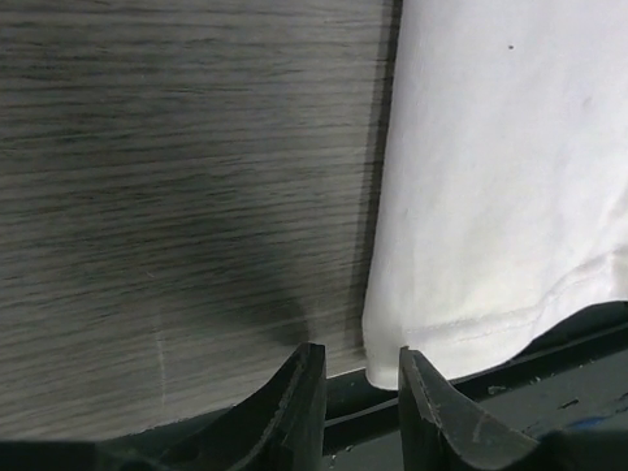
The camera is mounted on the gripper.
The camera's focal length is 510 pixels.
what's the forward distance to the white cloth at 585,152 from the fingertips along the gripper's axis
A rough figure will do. 50 millimetres
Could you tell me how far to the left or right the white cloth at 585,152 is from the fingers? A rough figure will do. right by 69 millimetres
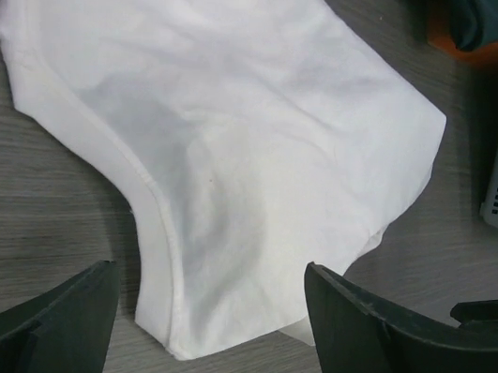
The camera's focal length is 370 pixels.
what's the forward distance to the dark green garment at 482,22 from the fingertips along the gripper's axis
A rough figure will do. 318 millimetres
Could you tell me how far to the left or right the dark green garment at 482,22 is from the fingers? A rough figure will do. right by 277 millimetres
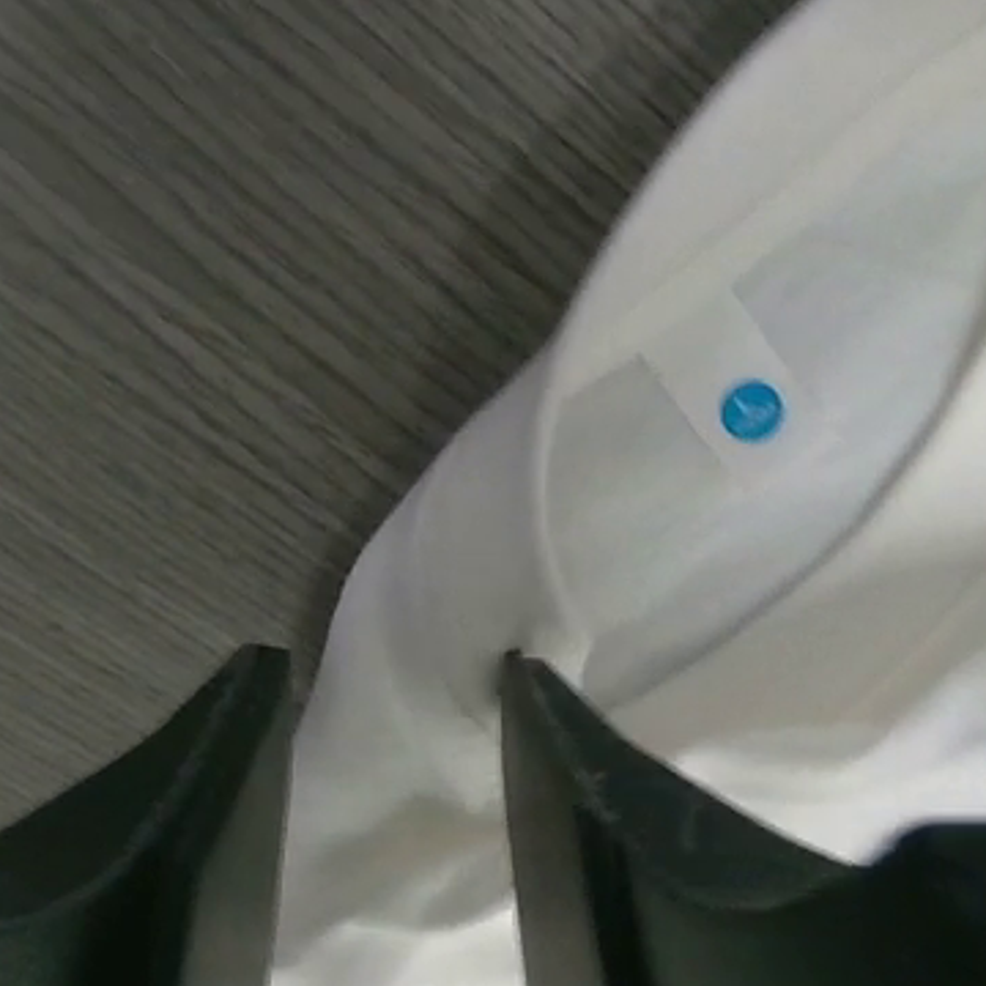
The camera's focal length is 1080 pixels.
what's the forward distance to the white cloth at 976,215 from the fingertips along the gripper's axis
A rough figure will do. 46 millimetres
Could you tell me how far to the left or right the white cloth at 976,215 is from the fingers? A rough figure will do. right by 80 millimetres
